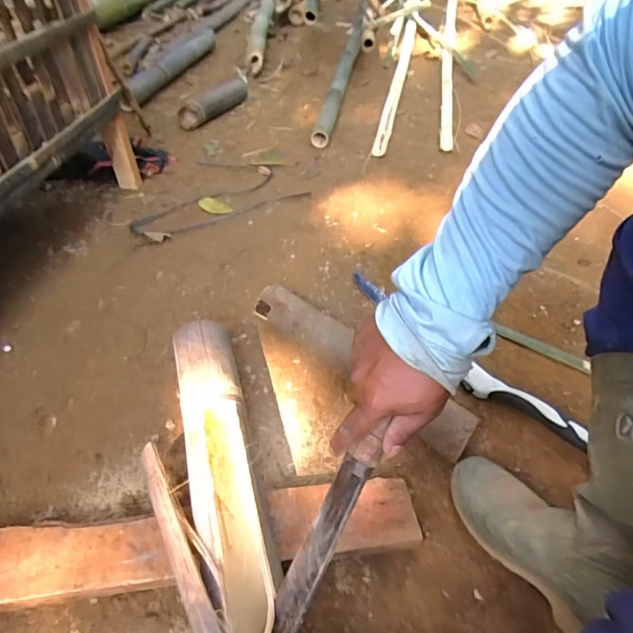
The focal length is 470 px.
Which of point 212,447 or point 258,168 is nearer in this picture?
point 212,447

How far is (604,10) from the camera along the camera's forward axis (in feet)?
0.951

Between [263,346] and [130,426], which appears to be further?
[263,346]

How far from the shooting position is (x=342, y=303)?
0.891 metres

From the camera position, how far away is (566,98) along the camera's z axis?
0.303 metres

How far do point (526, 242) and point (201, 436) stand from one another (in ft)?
1.413

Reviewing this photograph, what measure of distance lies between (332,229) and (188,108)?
0.818 m

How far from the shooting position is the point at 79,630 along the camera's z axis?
1.693 ft

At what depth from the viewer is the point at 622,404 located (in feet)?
1.527

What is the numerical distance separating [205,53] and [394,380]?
8.184 feet

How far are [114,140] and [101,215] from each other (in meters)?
0.202

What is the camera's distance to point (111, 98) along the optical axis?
3.483ft

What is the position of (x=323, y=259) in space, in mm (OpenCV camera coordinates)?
(15, -124, 1015)

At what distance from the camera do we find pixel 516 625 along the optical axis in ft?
1.737

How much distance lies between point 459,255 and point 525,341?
59.9 cm

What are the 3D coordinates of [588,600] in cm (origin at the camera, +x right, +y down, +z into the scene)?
(27.2, 28.4, 46.5)

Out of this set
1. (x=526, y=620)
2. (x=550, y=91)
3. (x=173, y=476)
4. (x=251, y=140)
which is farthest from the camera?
(x=251, y=140)

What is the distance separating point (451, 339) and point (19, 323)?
0.831 metres

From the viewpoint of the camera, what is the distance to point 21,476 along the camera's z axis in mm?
650

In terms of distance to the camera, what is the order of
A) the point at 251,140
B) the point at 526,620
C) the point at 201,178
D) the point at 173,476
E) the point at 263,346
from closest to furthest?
the point at 526,620 → the point at 173,476 → the point at 263,346 → the point at 201,178 → the point at 251,140

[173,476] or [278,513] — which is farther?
[173,476]

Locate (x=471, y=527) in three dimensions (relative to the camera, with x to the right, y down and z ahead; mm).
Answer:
(196, 265, 585)

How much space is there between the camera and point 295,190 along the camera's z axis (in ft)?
4.152
